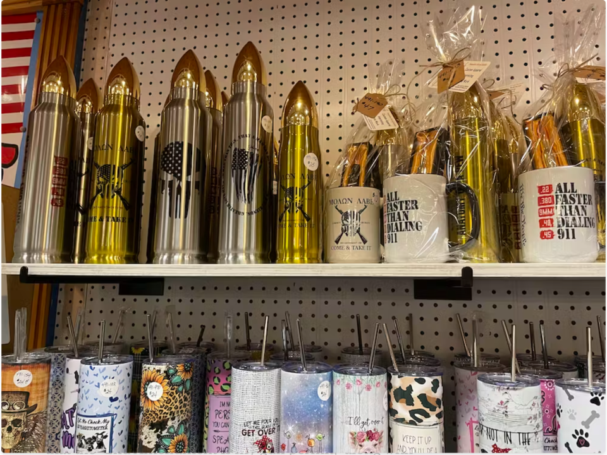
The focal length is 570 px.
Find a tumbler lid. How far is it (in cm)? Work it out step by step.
Pixel: (508, 380)
Opposite edges: (478, 378), (539, 383)
Size in the image = sqrt((539 - 478)^2 + (383 - 378)^2) = 61 px
Actual size ≈ 6.4 cm
Depth = focal length * actual size / size in the image = 570 * 6.4 / 61 = 59.8 cm
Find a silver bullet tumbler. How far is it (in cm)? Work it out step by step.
Pixel: (246, 165)
Opposite edges: (244, 262), (250, 42)
Size in the image = sqrt((250 - 244)^2 + (262 - 42)^2) = 220 px
Actual size ≈ 27.6 cm
Depth = focal length * actual size / size in the image = 570 * 27.6 / 220 = 71.5 cm
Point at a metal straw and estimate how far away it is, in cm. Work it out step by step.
Pixel: (589, 354)
Opposite edges: (588, 327), (590, 387)
Size in the image = sqrt((590 - 588)^2 + (387 - 327)^2) = 60 px
Actual size ≈ 6.4 cm
Depth = focal length * actual size / size in the image = 570 * 6.4 / 60 = 60.8 cm
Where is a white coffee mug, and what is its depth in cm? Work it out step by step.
Pixel: (559, 215)
Opposite edges: (556, 167), (560, 261)
Size in the image = sqrt((560 - 556)^2 + (261 - 167)^2) = 94 px
Actual size ≈ 9.8 cm
Depth = focal length * actual size / size in the image = 570 * 9.8 / 94 = 59.4 cm
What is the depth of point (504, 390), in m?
0.581
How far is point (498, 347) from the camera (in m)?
0.804
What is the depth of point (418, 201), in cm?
62.9
